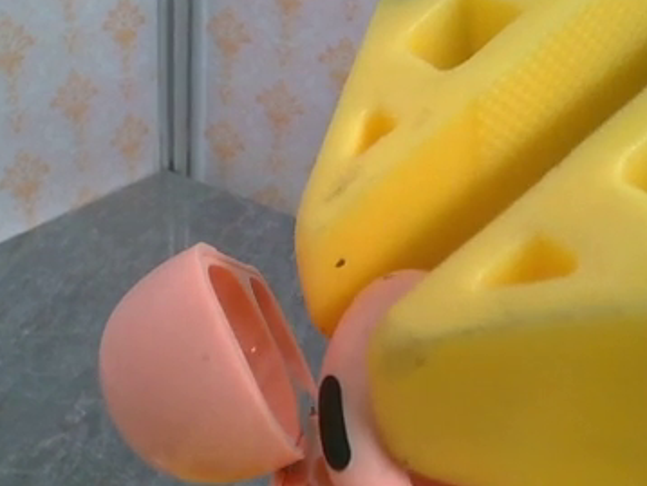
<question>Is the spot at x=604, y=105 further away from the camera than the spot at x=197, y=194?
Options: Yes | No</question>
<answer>No</answer>
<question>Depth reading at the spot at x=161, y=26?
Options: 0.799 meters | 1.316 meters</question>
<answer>0.799 meters</answer>
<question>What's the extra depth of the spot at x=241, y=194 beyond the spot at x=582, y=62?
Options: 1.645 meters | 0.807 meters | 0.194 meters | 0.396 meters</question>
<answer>0.807 meters</answer>
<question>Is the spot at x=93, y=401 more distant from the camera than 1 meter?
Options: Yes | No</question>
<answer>No</answer>
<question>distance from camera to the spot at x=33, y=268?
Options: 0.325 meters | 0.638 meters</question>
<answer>0.638 meters</answer>
